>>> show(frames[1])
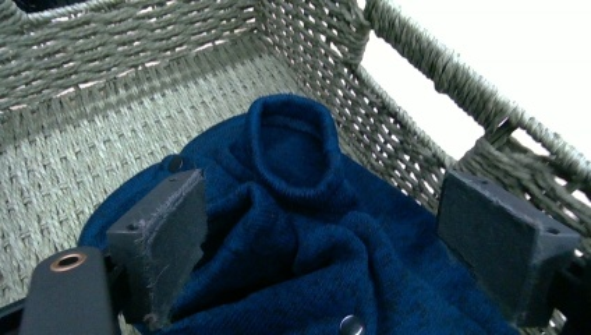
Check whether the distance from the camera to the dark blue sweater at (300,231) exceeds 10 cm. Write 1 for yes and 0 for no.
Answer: 1
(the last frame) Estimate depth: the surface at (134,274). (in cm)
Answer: ~6.5 cm.
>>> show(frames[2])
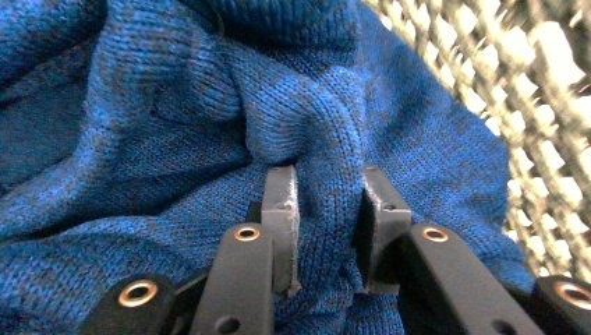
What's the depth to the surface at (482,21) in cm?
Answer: ~9.9 cm.
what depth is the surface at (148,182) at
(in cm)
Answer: ~9.1 cm.
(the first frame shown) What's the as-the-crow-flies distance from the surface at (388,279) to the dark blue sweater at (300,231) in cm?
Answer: ~4.8 cm.
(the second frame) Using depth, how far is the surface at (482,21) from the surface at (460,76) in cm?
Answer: ~2.5 cm.
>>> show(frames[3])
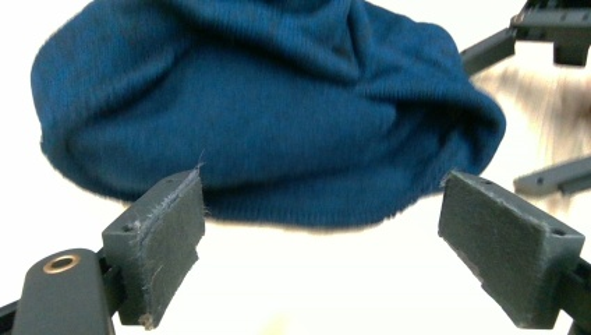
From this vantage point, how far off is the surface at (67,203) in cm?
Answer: ~14.8 cm.
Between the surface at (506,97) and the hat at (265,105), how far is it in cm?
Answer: ~19.6 cm.
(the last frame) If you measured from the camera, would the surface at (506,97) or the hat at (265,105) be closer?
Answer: The hat at (265,105).
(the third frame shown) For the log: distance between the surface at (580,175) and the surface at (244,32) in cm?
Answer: ~18.1 cm.
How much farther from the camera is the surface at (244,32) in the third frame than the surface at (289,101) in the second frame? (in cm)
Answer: 5.7 cm.
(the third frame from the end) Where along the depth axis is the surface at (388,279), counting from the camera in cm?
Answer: ~14.2 cm.
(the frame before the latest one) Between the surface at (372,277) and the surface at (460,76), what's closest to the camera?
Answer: The surface at (372,277).
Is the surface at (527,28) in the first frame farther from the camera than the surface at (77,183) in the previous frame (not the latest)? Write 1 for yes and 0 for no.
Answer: 1
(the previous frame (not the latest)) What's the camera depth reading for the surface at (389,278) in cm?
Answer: ~7.9 cm.
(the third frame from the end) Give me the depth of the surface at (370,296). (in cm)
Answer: ~13.9 cm.
